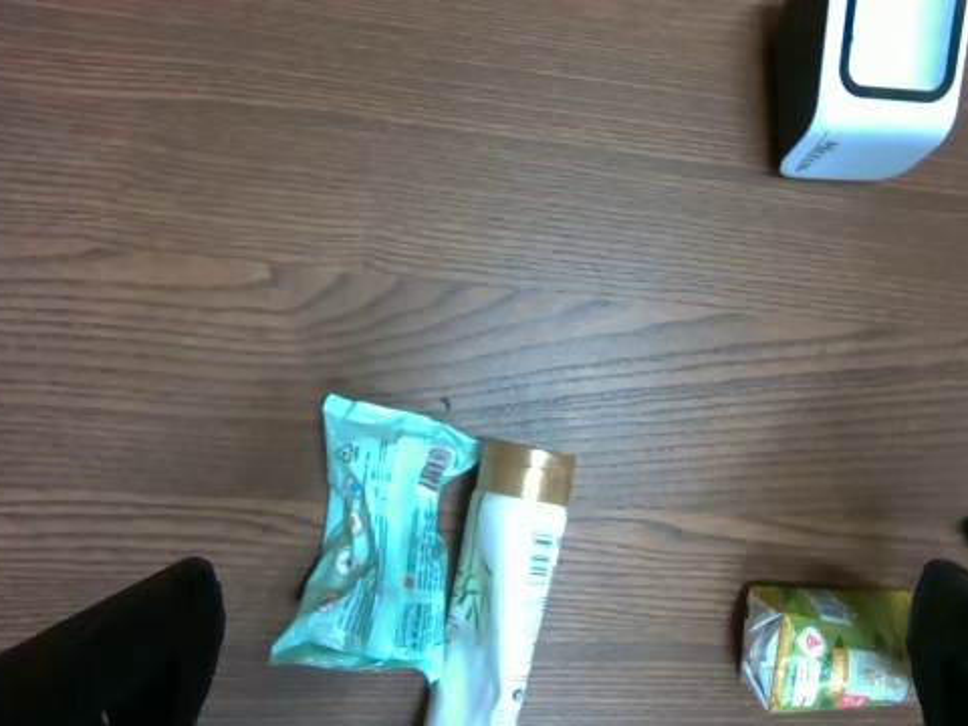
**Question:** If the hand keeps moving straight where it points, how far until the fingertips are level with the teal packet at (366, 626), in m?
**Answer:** Close to 0.148 m.

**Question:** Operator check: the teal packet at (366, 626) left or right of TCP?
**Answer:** Left, that's it.

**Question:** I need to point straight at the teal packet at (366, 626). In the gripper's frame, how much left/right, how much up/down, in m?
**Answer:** You'd move 0.088 m left and 0.171 m down.

